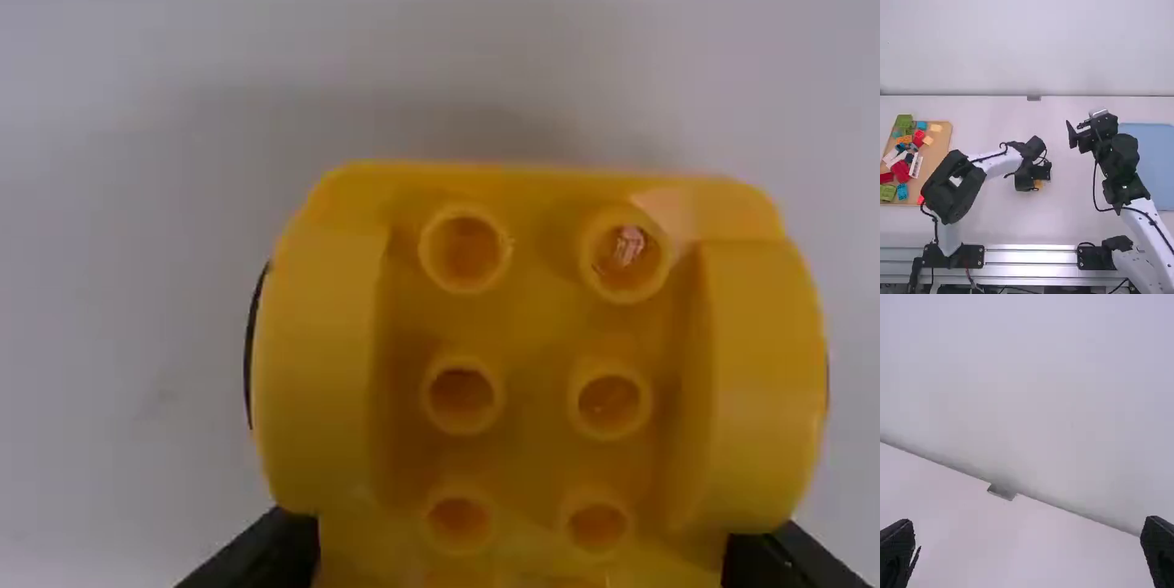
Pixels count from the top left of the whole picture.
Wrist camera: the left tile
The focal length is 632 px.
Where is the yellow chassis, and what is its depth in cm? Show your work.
Position in the image: (537, 323)
Endpoints: (251, 418), (824, 418)
Size in the image = 824 - 251 = 573 px
Physical size: about 5.6 cm
Depth = focal length * physical size / size in the image = 632 * 5.6 / 573 = 6.2 cm
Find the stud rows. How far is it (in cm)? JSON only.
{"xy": [461, 400], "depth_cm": 6.7}
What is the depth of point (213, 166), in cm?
9.3
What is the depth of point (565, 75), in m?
0.090
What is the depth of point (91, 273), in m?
0.098
